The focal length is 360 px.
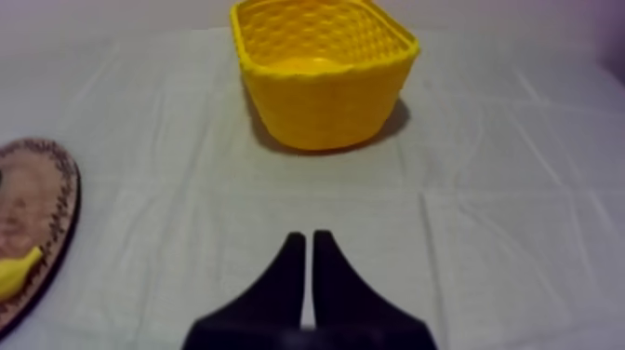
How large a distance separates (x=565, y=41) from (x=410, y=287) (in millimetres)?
638

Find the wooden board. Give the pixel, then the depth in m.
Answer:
[59, 178], 0.327 m

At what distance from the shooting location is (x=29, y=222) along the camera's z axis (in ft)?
0.955

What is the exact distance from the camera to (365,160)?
36.6 centimetres

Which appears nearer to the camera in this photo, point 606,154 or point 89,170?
point 89,170

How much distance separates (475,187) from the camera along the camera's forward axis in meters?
0.346

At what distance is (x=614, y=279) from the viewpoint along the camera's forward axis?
0.270 m

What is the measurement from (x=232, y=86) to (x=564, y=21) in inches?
24.89

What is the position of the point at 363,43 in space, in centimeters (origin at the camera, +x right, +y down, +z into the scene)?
(5.2, -16.8, 43.4)

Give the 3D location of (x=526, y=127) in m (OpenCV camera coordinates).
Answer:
(0.269, -0.063, 0.417)

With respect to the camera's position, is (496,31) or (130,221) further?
(496,31)

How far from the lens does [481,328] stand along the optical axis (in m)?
0.248

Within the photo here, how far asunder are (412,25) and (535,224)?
413mm

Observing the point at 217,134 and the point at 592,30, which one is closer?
the point at 217,134

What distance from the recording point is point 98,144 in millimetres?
375

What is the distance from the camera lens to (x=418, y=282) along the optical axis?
27.7 centimetres

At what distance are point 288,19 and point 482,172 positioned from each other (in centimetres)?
30.8

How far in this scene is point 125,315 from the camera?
0.243 m
